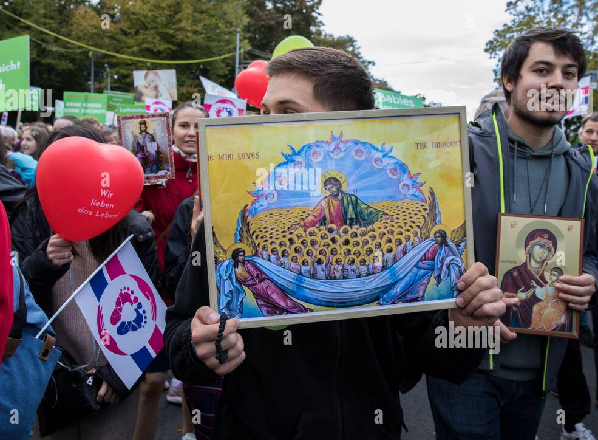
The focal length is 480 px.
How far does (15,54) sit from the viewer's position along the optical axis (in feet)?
15.3

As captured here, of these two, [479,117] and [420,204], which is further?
[479,117]

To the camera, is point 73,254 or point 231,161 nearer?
point 231,161

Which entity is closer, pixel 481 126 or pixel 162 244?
pixel 481 126

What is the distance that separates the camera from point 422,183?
1460 mm

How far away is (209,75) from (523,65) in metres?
28.6

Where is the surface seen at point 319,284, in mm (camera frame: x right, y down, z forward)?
(58, 185, 1396)

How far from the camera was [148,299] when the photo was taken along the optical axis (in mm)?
2617

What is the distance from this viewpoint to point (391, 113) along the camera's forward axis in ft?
4.65

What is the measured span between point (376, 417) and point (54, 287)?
73.0 inches

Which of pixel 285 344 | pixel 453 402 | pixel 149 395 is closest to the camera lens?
pixel 285 344

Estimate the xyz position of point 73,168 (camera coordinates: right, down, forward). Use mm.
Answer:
(-1059, -241, 2228)

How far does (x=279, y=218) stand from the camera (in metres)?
1.38

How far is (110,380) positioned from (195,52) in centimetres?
2779

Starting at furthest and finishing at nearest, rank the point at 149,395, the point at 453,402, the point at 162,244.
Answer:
the point at 162,244 → the point at 149,395 → the point at 453,402

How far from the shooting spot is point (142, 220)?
2.81 metres

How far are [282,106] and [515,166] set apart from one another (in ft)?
4.57

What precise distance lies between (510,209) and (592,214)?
0.51 metres

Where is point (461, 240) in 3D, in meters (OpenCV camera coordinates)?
(0.50, 0.06, 1.49)

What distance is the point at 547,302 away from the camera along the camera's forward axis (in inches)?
83.0

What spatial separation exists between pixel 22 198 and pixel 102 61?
104 feet

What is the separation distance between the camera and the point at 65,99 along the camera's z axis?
11.3 m

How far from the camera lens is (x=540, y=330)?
6.92 ft
